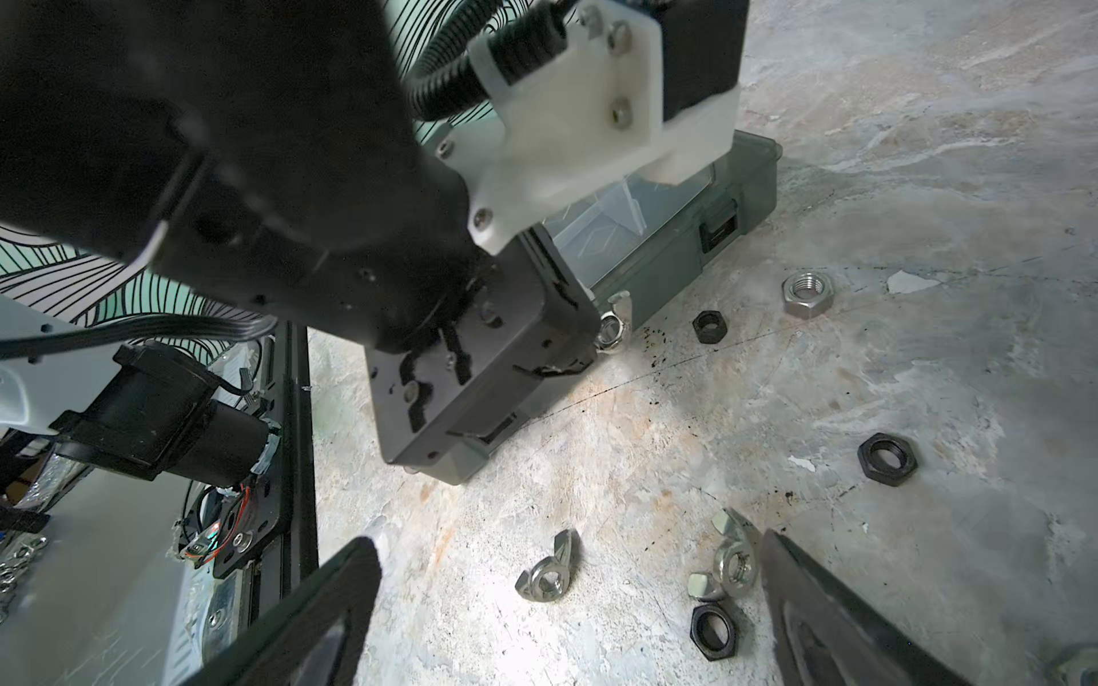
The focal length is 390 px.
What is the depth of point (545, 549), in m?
0.217
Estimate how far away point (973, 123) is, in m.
0.242
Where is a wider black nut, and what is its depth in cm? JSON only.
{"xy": [718, 649], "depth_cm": 15.8}
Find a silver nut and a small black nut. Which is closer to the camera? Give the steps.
Silver nut: at (806, 289), depth ≈ 22.8 cm
Small black nut: at (878, 470), depth ≈ 16.4 cm
Comparison: 16.4 < 22.8
Closer to the camera: small black nut
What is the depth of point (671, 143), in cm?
11.3
